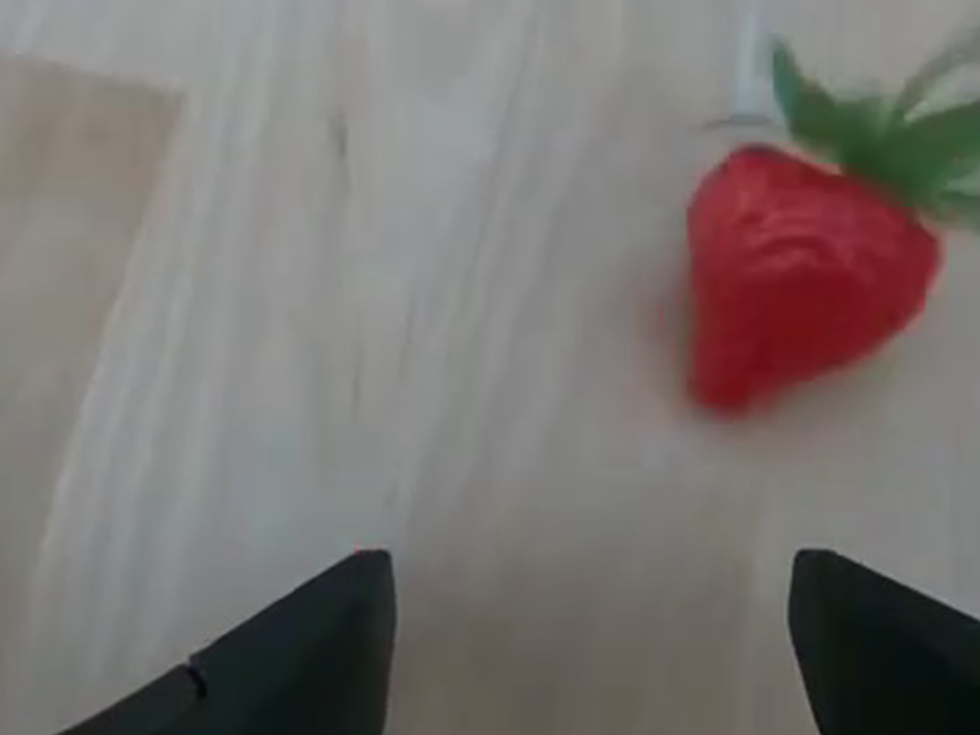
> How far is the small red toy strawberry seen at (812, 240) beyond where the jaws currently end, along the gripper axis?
Around 13 mm forward.
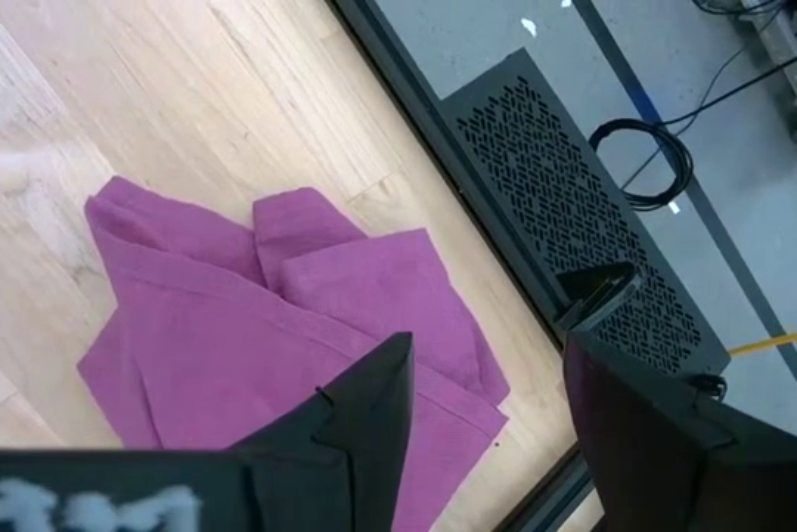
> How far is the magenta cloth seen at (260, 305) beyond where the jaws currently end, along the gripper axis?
Around 117 mm forward.
